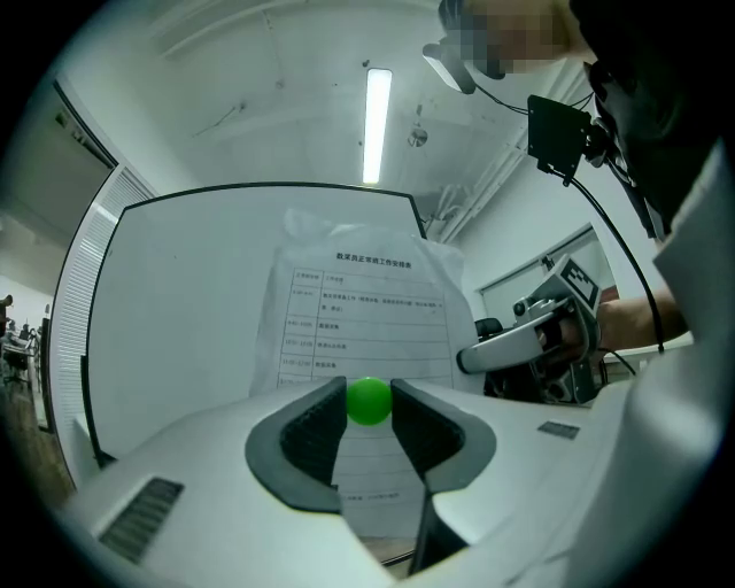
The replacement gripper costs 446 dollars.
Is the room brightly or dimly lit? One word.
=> Brightly
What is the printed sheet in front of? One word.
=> Whiteboard
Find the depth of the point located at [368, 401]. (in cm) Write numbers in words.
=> ten centimetres
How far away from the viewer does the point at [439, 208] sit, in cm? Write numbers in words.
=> two hundred seventy-seven centimetres
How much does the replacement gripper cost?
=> 446 dollars
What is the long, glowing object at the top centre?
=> It is a ceiling light.
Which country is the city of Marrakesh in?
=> Marrakesh is in Morocco.
